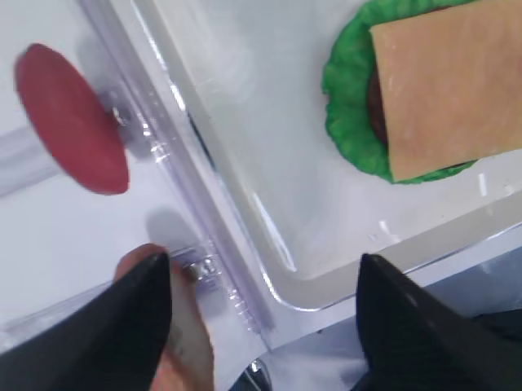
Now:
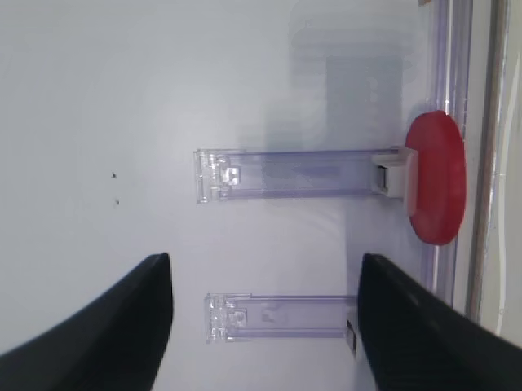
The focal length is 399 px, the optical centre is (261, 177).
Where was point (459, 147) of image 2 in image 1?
[39, 80]
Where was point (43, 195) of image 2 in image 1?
out of view
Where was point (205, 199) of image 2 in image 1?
out of view
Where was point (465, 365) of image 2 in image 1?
on the gripper
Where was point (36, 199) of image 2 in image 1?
out of view
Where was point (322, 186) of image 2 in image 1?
[33, 172]
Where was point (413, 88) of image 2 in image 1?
[67, 25]
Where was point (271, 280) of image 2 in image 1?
[39, 290]
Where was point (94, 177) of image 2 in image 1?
out of view
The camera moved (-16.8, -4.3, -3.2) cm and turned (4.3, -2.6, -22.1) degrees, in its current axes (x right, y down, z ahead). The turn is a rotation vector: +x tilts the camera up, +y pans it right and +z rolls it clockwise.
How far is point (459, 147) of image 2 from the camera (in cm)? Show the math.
Match in image 1: (39, 80)
Lens distortion: small
Corrected for the turn = (39, 80) rotated by (-4.3, 2.6, 22.1) degrees = (111, 43)
Disparity in x = 111 - 459 = -348 px
Pixels from centre = 111 - 261 = -150 px
Depth = (focal length * move right - pixels from centre * move ahead) / disparity = (399 * (-16.8) - (-150) * (-3.2)) / (-348) = (-6703.2 - 480) / (-348) = -7183.2 / (-348) = 20.6 cm
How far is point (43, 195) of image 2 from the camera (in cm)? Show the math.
Match in image 1: out of view, so can't triangulate
Depth ≈ 30.2 cm
